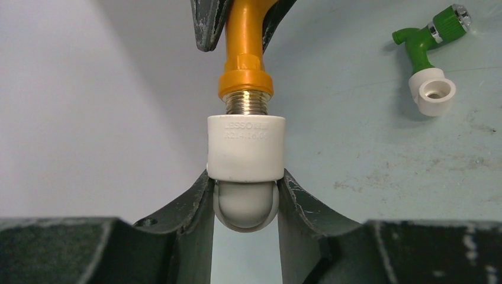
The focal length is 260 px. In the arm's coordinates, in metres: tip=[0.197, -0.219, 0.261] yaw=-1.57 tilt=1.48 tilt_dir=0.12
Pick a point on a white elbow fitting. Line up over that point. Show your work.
White elbow fitting: at (433, 89)
Going straight down, the gripper lands at: (426, 229)
Error right in the picture ≈ 0.068 m
Error up in the picture ≈ 0.138 m
Picture right, in the arm's axes = (cos(yaw), sin(yaw)) = (cos(-1.57), sin(-1.57)) = (0.001, -1.000)
Picture up, in the arm's axes = (-sin(yaw), cos(yaw)) = (1.000, 0.001)
Move = error right × picture right + error up × picture up = 0.068 × (0.001, -1.000) + 0.138 × (1.000, 0.001) = (0.138, -0.068) m
New position = tip + move = (0.197, -0.219) + (0.138, -0.068) = (0.335, -0.287) m
Distance to move = √(0.138² + (-0.068)²) = 0.154 m
Lined up already (within 0.02 m)? 0.154 ≥ 0.02, so no
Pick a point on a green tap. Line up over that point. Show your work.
Green tap: at (449, 26)
Going straight down, the gripper lands at: (426, 229)
Error right in the picture ≈ 0.109 m
Error up in the picture ≈ 0.216 m
Picture right, in the arm's axes = (cos(yaw), sin(yaw)) = (cos(-1.57), sin(-1.57)) = (0.001, -1.000)
Picture up, in the arm's axes = (-sin(yaw), cos(yaw)) = (1.000, 0.001)
Move = error right × picture right + error up × picture up = 0.109 × (0.001, -1.000) + 0.216 × (1.000, 0.001) = (0.216, -0.109) m
New position = tip + move = (0.197, -0.219) + (0.216, -0.109) = (0.413, -0.328) m
Distance to move = √(0.216² + (-0.109)²) = 0.242 m
Lined up already (within 0.02 m)? 0.242 ≥ 0.02, so no
